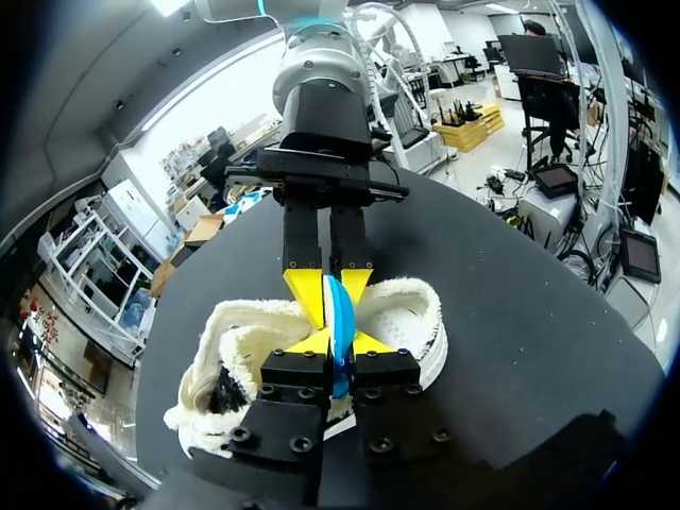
nearest to cam (the thin blue insole at <340, 318>|point <342, 167>): the thin blue insole at <340, 318>
distance from camera to point <441, 295>: 171 mm
straight-line distance point <441, 295> to the thin blue insole at <340, 318>: 104 mm
point <184, 379> distance from lens: 107 mm
range to point <414, 415>: 57 mm
front-most of point <393, 241>, point <288, 123>: point <288, 123>
point <373, 341> distance to camera: 102 mm
Euclidean distance point <184, 379> to point <342, 167>: 188 mm
